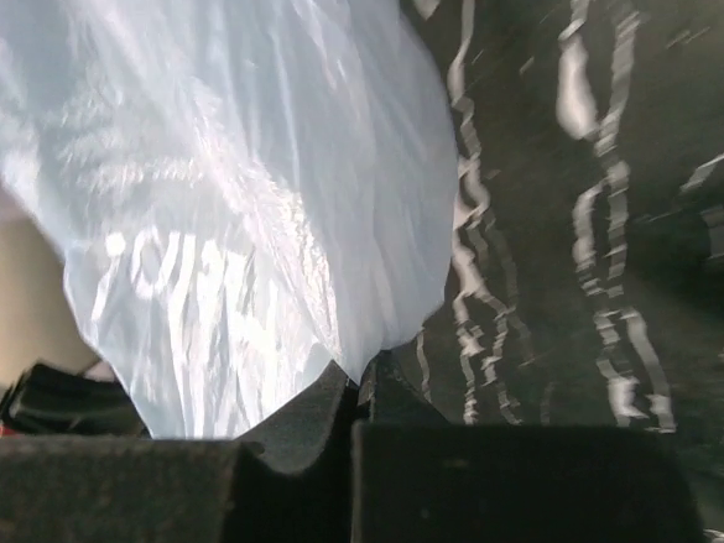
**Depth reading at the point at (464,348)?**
About 22.7cm from the camera.

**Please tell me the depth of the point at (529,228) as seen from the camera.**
It's about 18.3cm away.

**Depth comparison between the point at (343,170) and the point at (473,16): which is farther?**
I think the point at (473,16).

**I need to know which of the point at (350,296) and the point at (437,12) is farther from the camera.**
I think the point at (437,12).

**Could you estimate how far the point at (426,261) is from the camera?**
The camera is 14.6cm from the point at (426,261).

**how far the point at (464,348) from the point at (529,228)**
Somewhere around 6.7cm.

